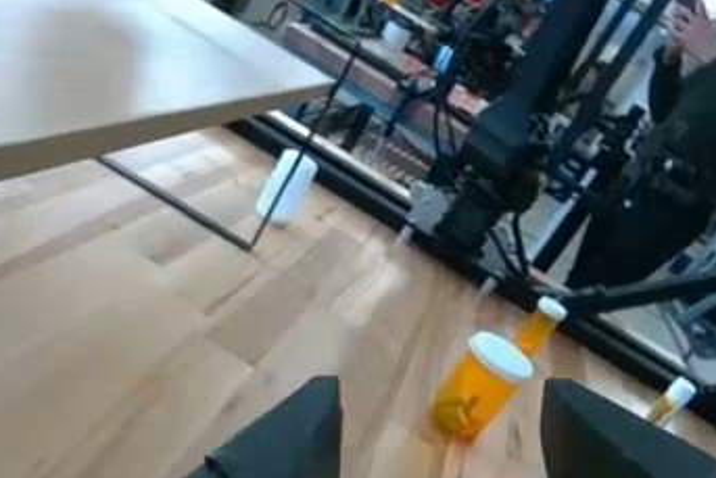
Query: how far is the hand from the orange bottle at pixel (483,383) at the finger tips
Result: Close to 33.2cm.
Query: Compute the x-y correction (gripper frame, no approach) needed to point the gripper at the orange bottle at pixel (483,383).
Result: It's 4.7cm right and 14.7cm down.
